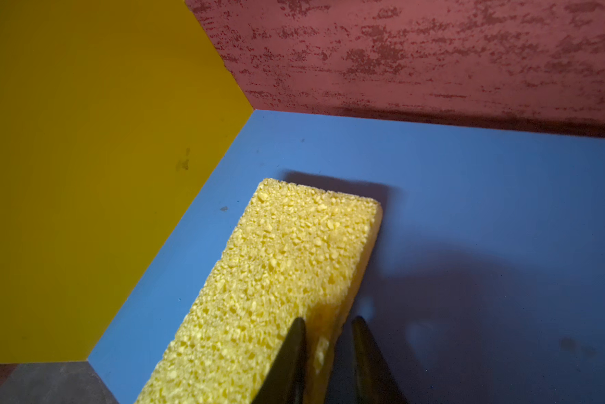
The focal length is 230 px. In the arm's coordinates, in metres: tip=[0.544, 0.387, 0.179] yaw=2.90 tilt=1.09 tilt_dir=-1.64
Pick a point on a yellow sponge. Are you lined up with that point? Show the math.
Yellow sponge: pixel (288, 270)
Going straight down, the gripper lands at: (321, 331)
Offset right in the image ≈ -0.015 m
Offset up in the image ≈ 0.024 m
Image right, in the arm's axes = (cos(yaw), sin(yaw)) = (cos(2.90), sin(2.90)) = (-0.971, 0.239)
Image up, in the arm's axes = (-sin(yaw), cos(yaw)) = (-0.239, -0.971)
Move = offset right × image right + offset up × image up = -0.015 × (-0.971, 0.239) + 0.024 × (-0.239, -0.971) = (0.009, -0.027) m
Goal = tip + move = (0.544, 0.387) + (0.009, -0.027) = (0.553, 0.360) m
Length of the move = √(0.009² + (-0.027)²) = 0.028 m
Lined up (within 0.02 m)? 0.028 ≥ 0.02, so no
